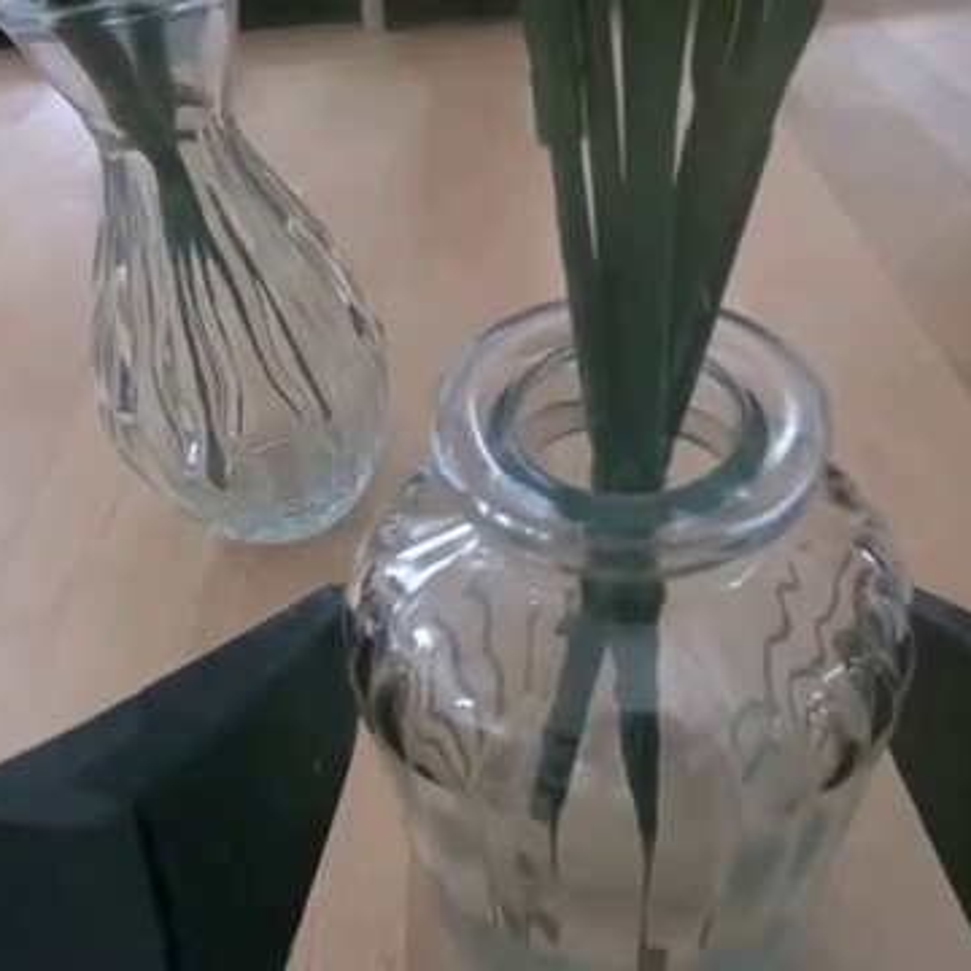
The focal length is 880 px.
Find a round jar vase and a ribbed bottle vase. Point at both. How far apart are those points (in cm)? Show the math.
Round jar vase: pixel (624, 672), depth ≈ 8.3 cm
Ribbed bottle vase: pixel (214, 298), depth ≈ 16.5 cm
Offset across the image ≈ 8.7 cm
Depth offset = 16.5 - 8.3 = 8.2 cm
Total distance = √(offset across the image² + depth offset²) = √(8.7² + 8.2²) = 12.0 cm
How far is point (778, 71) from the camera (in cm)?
7.2
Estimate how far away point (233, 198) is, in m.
0.157
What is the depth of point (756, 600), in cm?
8.6
